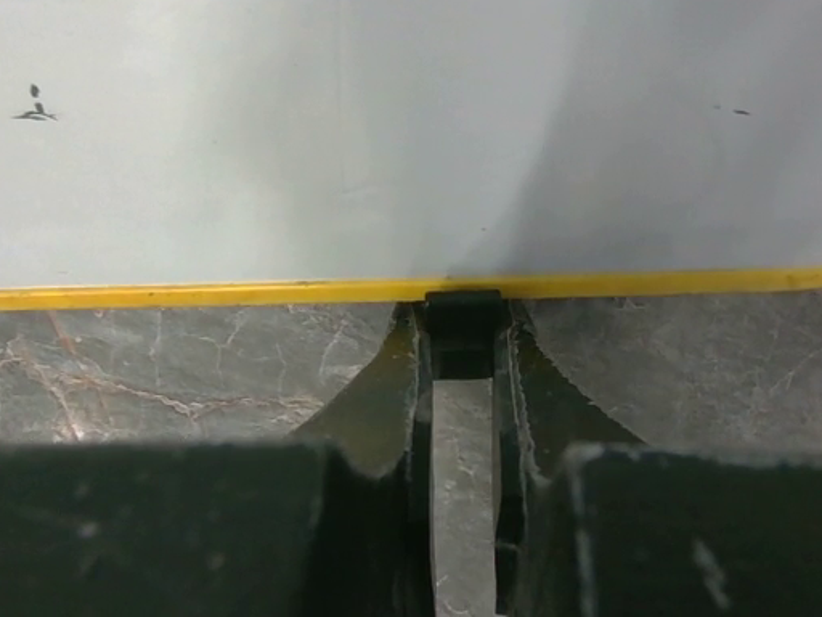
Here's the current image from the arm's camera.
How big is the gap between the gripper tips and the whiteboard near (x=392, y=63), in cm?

5.9

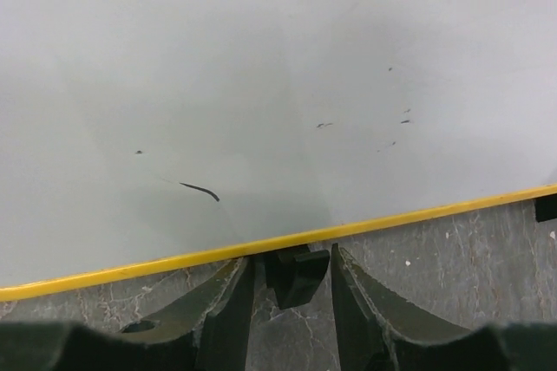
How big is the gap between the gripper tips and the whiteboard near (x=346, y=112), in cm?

6.0

